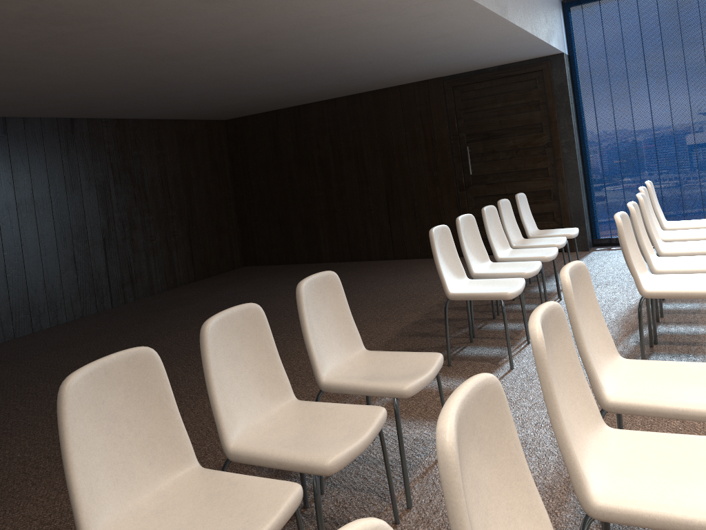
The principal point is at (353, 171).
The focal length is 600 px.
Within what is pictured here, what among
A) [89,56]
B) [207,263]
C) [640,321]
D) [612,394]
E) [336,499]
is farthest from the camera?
[207,263]

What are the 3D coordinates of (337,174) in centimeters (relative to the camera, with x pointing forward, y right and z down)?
(907, -23, 4)

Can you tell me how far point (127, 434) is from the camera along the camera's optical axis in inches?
72.7

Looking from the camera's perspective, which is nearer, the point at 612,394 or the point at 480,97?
the point at 612,394

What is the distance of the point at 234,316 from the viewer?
2325 mm

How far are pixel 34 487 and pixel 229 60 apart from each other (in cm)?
348

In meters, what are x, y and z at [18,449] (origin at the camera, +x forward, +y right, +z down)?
(3.52, -1.95, 1.62)

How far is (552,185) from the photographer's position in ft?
24.9

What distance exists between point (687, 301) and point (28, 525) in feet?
15.1

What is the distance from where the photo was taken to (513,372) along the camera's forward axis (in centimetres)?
373

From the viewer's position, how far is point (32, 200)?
23.0ft

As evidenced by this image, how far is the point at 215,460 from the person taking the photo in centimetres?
305

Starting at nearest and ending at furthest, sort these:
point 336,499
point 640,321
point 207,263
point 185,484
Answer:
point 185,484 → point 336,499 → point 640,321 → point 207,263

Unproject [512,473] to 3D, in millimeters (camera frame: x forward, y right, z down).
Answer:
(1309, 346, 654)

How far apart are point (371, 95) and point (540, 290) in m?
4.61

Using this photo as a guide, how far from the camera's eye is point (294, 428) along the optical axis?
2214mm

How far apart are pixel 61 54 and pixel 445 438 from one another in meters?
4.23

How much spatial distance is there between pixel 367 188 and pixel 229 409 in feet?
22.1

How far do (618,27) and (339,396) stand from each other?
5.81 m

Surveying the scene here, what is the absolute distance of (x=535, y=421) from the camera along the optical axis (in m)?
3.02

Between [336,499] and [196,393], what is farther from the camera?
[196,393]

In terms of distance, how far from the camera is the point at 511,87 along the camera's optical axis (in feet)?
25.6

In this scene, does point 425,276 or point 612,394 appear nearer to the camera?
point 612,394
